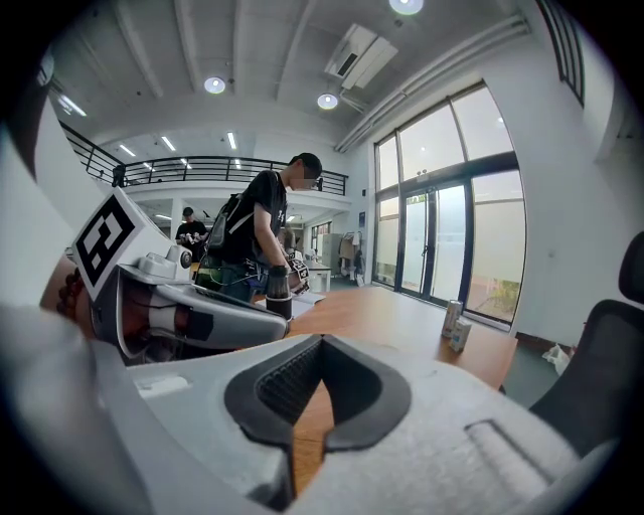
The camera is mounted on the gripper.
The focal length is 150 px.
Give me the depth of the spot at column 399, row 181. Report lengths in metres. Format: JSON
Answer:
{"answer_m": 3.281}
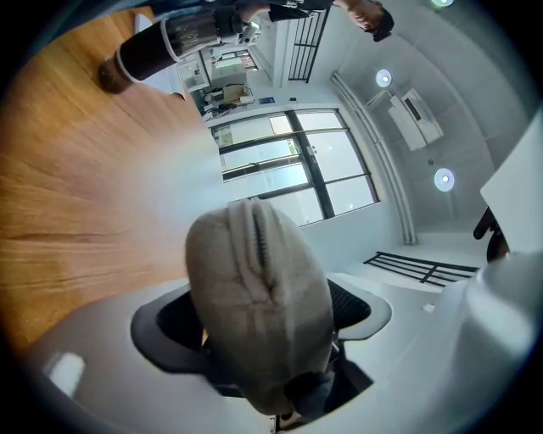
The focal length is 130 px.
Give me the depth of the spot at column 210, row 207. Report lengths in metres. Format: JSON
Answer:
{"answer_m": 0.559}
